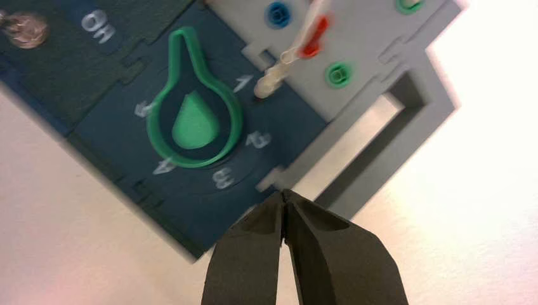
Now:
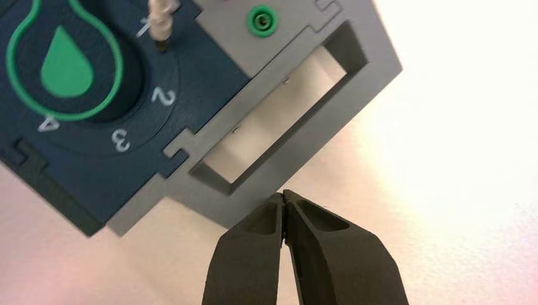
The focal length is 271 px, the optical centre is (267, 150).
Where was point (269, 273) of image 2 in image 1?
on the gripper
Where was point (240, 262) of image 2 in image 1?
on the gripper
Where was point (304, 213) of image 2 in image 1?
on the gripper
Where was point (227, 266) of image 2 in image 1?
on the gripper
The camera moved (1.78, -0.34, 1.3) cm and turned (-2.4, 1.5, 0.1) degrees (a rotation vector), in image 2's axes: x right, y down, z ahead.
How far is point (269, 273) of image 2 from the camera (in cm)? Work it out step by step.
Match in image 1: it moves with the camera, so can't triangulate
Depth by eye ≈ 7.0 cm
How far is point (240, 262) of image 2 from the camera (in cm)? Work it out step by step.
Match in image 1: it moves with the camera, so can't triangulate
Depth by eye ≈ 7.2 cm
